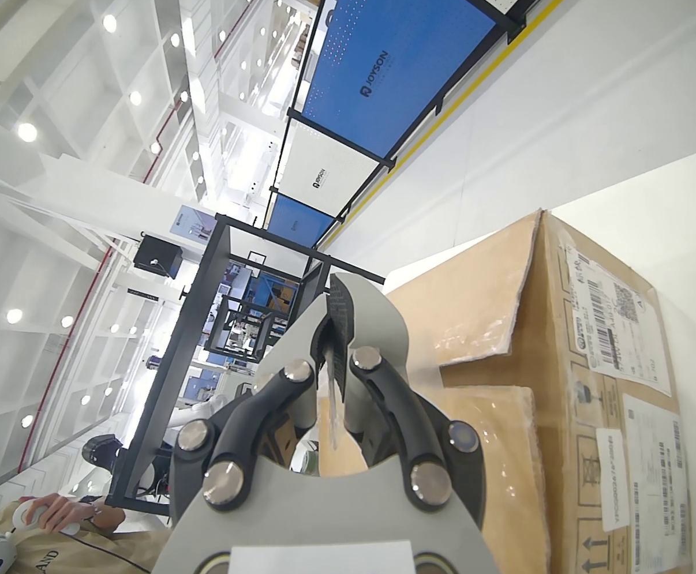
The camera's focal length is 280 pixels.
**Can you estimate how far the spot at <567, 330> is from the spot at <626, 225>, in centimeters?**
21.6

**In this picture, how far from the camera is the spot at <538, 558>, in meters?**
0.119

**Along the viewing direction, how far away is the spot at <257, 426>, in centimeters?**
6.8

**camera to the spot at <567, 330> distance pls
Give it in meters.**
0.154

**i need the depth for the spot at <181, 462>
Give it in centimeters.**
6.4

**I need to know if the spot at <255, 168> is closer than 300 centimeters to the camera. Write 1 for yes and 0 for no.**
0

